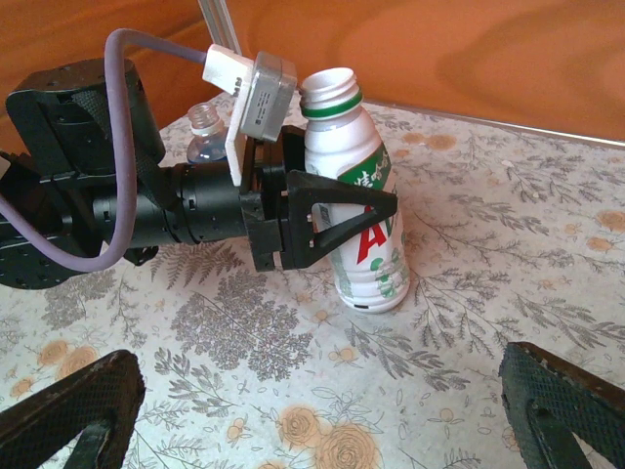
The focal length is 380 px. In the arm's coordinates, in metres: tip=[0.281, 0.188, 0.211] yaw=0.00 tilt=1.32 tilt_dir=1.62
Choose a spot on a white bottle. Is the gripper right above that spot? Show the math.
White bottle: pixel (352, 137)
Where the gripper would land: below the image
Error right in the image: about 0.017 m
Error up in the image: about 0.166 m
Image right, in the arm's axes = (cos(yaw), sin(yaw)) = (cos(0.00), sin(0.00)) = (1.000, 0.000)
Image up, in the arm's axes = (-sin(yaw), cos(yaw)) = (0.000, 1.000)
Move = error right * image right + error up * image up = 0.017 * (1.000, 0.000) + 0.166 * (0.000, 1.000) = (0.017, 0.166) m
Target = tip + move = (0.281, 0.188) + (0.017, 0.166) = (0.298, 0.354) m
Length of the move = sqrt(0.017^2 + 0.166^2) = 0.167 m
Lined up (within 0.02 m)? 0.167 >= 0.02, so no
